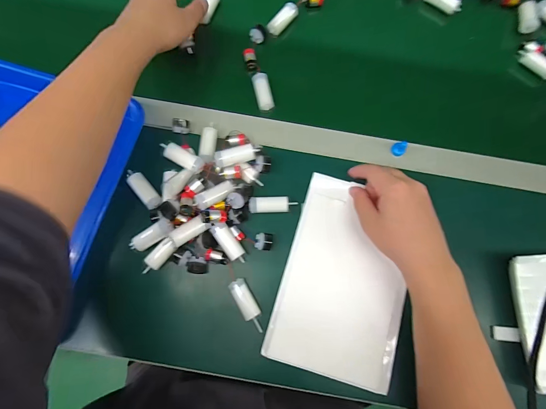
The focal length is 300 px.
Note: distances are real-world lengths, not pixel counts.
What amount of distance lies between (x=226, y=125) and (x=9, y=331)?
310 millimetres

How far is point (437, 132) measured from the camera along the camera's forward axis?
64.1 centimetres

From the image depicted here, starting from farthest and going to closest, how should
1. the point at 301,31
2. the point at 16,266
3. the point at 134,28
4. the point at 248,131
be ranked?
1. the point at 301,31
2. the point at 248,131
3. the point at 134,28
4. the point at 16,266

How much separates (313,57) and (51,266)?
0.551 m

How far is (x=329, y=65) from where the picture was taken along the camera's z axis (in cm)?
60.2

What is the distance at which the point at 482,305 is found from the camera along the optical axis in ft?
1.327

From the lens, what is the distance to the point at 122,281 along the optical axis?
15.09 inches

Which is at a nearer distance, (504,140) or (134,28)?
(134,28)

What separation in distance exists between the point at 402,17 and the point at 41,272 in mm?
624

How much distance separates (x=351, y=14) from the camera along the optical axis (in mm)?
539

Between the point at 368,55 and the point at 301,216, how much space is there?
1.248 feet

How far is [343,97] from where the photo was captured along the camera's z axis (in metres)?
0.637

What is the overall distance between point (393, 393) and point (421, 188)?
0.238 m

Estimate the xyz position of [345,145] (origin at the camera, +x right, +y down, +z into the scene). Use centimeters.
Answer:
(10.2, -8.3, 42.8)

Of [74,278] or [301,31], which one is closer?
[74,278]

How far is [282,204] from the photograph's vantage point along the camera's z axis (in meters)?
0.387

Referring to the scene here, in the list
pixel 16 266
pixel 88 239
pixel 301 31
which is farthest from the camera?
pixel 301 31

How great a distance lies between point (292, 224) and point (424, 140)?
1.437 ft

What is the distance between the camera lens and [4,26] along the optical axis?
863 mm

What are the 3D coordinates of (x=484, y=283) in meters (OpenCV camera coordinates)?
(0.286, 0.107, 0.410)

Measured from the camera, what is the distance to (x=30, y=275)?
0.716ft

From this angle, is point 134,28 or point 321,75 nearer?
point 134,28

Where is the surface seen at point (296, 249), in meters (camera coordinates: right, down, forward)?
(0.030, 0.058, 0.387)
